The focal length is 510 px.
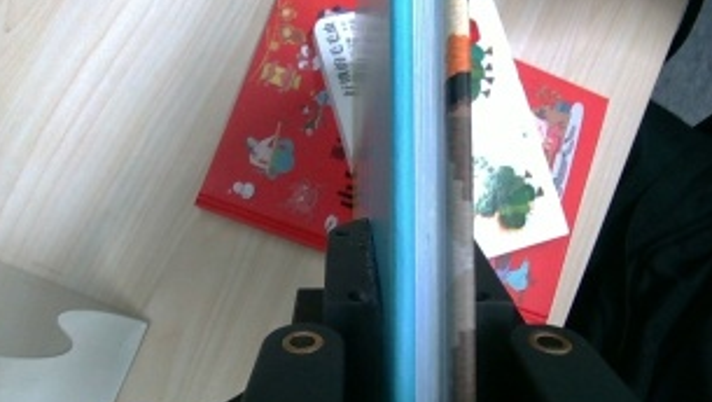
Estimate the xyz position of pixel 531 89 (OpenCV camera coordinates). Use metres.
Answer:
(0.124, -0.078, 0.365)

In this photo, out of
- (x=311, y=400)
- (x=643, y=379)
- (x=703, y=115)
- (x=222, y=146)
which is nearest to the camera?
(x=311, y=400)

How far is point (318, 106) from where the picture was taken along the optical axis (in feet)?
1.106

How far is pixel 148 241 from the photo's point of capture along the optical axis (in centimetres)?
31.7

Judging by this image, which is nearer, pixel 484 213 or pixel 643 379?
pixel 484 213

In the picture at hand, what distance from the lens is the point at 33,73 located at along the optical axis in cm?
32.1

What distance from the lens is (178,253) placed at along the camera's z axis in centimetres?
31.9

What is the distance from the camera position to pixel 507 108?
0.344 meters

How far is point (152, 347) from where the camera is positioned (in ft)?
1.012

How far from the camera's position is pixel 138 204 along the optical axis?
1.049 feet

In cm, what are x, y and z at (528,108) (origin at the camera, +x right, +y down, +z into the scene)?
(11.6, -6.2, 34.6)

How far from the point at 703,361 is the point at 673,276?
0.240ft

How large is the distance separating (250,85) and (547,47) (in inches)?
8.58

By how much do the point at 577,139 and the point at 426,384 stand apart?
13.47 inches

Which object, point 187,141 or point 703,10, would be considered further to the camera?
point 703,10

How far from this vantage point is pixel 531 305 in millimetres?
340

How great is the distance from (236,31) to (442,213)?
12.48 inches

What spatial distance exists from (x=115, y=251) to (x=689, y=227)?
1.517 feet

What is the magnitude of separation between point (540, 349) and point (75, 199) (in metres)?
0.316

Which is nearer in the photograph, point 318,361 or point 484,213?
point 318,361

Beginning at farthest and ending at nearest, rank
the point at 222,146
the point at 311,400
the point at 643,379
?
the point at 643,379
the point at 222,146
the point at 311,400

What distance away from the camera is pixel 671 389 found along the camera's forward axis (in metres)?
0.383

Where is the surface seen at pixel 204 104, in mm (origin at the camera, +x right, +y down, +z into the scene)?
(-100, -64, 336)
